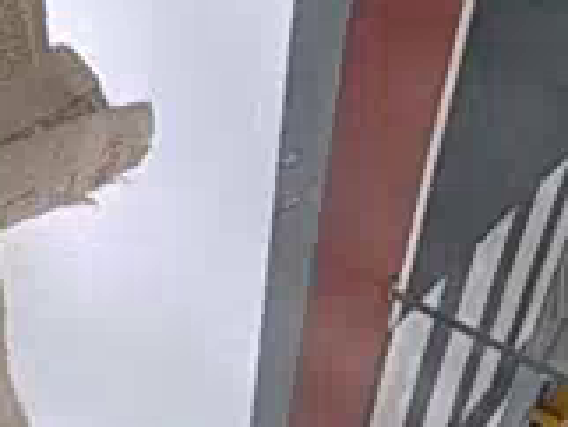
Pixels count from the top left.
Compare the spot at pixel x=449, y=344 with the spot at pixel x=368, y=58: which one is closer to the camera?
A) the spot at pixel x=449, y=344 B) the spot at pixel x=368, y=58
B
Which has the larger depth value, the spot at pixel x=534, y=192 or the spot at pixel x=5, y=121?
A) the spot at pixel x=5, y=121 B) the spot at pixel x=534, y=192
B
does the spot at pixel x=354, y=12 sit closer to the lens than the spot at pixel x=400, y=333 does
A) Yes B) No
A
Depth of the spot at pixel x=534, y=231 from the viewer?
A) 55 cm B) 261 cm C) 120 cm D) 568 cm
D
